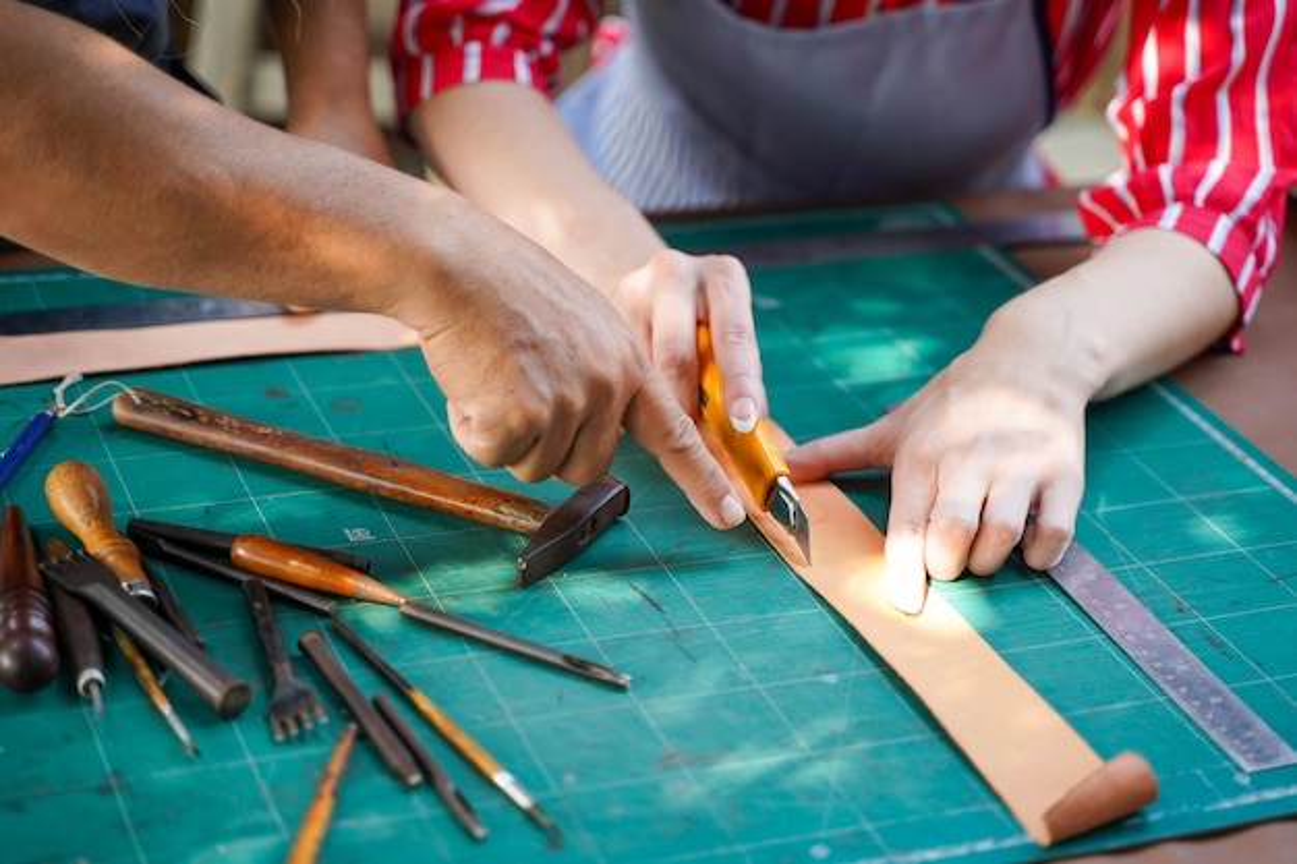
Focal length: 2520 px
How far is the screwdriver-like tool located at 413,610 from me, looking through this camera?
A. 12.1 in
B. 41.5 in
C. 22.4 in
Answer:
B
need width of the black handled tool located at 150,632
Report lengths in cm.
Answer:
1.4 cm.
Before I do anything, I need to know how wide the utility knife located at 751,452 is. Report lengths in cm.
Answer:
2.1 cm.
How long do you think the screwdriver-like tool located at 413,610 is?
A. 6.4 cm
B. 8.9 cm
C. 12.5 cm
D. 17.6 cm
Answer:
D
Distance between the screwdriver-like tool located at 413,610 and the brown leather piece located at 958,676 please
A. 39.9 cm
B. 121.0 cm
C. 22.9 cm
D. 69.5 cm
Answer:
C
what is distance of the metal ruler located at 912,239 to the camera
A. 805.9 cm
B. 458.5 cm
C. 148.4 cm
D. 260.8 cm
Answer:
C
